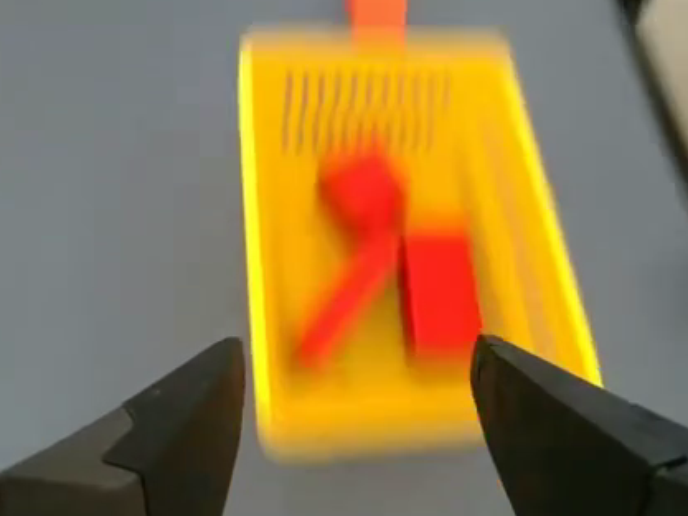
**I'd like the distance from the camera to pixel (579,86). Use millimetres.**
317 mm.

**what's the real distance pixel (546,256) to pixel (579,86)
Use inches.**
6.3 in.

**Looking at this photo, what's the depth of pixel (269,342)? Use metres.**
0.177 m.

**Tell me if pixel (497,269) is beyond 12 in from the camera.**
Nope.

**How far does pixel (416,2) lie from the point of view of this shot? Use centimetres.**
32.6 cm.

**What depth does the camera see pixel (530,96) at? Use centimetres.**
30.9 cm.

